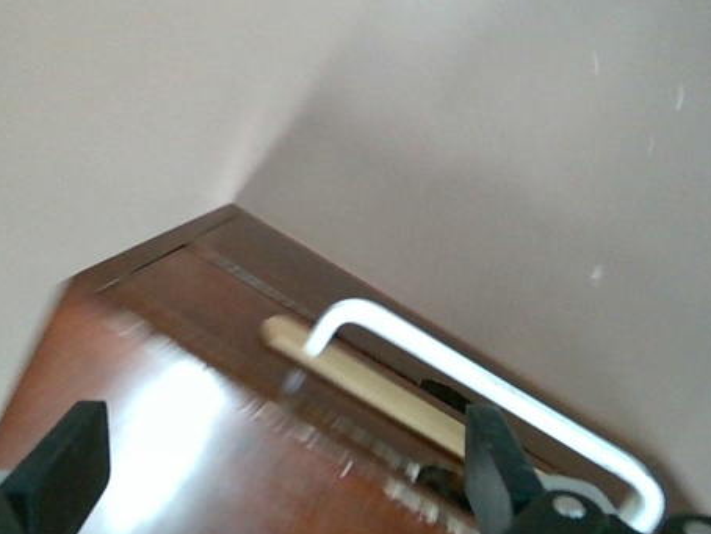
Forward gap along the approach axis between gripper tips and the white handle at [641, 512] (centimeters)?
10.6 centimeters
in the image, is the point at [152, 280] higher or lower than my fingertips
higher
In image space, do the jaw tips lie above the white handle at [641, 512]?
yes
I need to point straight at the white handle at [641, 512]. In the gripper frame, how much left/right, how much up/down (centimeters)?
right by 15.7 centimeters; down by 8.9 centimeters
